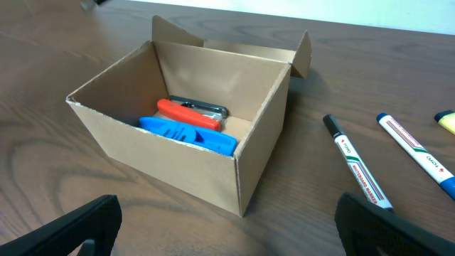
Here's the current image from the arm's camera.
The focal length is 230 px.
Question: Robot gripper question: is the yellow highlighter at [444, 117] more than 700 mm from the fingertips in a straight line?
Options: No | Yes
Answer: No

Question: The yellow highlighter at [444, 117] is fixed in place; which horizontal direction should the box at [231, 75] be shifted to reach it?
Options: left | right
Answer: right

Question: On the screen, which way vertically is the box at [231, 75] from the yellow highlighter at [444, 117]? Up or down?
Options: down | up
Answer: up

